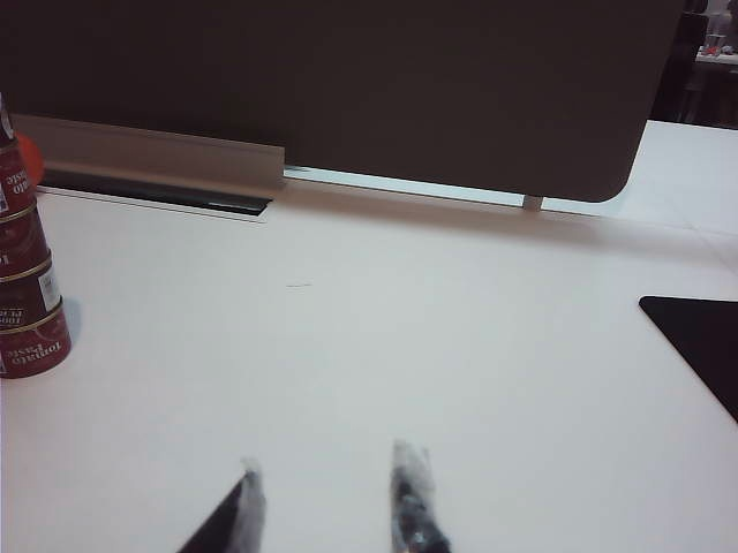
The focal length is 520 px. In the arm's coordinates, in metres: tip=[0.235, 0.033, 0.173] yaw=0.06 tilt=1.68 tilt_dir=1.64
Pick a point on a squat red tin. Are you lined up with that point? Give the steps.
Squat red tin: at (35, 348)
Spot straight below the gripper: below the image
Gap right in the image ≈ -0.204 m
Gap up in the image ≈ 0.207 m
Image right, in the arm's axes = (cos(yaw), sin(yaw)) = (cos(0.06), sin(0.06)) = (0.998, 0.060)
Image up, in the arm's axes = (-sin(yaw), cos(yaw)) = (-0.060, 0.998)
Move = gap right · image right + gap up · image up = -0.204 · (0.998, 0.060) + 0.207 · (-0.060, 0.998) = (-0.216, 0.194) m
Goal = tip + move = (0.235, 0.033) + (-0.216, 0.194) = (0.019, 0.227) m
Length of the move = √((-0.216)² + 0.194²) = 0.290 m
Lined up (within 0.02 m)? 0.290 ≥ 0.02, so no
